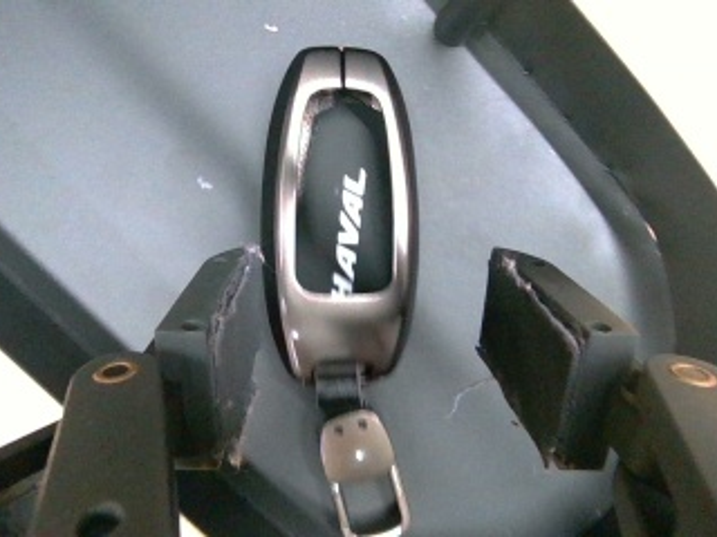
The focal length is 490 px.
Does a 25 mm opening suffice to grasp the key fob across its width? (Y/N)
N
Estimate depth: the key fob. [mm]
131
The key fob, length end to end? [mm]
83
